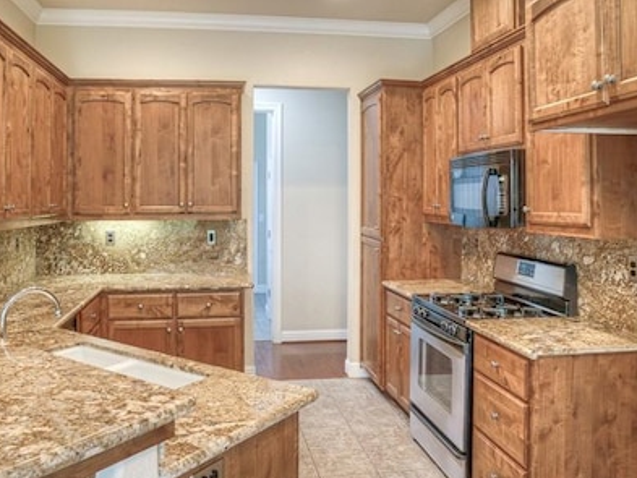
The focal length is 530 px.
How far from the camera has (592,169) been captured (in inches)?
95.0

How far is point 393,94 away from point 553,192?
1824 millimetres

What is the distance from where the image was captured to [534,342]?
7.99ft

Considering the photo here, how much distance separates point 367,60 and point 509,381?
316cm

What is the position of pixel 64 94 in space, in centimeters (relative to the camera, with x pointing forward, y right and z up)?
(382, -192, 109)

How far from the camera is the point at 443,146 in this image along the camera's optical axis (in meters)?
3.86

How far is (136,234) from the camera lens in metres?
4.32

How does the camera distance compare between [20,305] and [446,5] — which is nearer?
[20,305]

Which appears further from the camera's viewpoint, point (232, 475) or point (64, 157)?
point (64, 157)

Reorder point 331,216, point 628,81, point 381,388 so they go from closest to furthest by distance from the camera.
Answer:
1. point 628,81
2. point 381,388
3. point 331,216

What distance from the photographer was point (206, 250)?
14.6 feet

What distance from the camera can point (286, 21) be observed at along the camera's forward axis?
4438mm

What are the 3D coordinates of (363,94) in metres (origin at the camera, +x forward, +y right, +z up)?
(4.47, 0.38, 1.24)

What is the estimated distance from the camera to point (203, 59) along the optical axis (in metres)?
4.37

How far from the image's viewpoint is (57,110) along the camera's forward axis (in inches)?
145

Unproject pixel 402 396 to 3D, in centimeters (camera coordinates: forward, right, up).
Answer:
(390, 60, -113)

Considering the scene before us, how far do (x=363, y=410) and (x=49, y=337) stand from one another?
2.54 metres

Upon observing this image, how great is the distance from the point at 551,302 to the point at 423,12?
262 centimetres

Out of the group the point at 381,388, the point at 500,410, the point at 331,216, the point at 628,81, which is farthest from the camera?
the point at 331,216

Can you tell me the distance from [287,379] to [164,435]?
3.64m

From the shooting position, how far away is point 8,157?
275 cm

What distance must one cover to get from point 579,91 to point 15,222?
112 inches

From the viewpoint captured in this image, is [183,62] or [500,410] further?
[183,62]
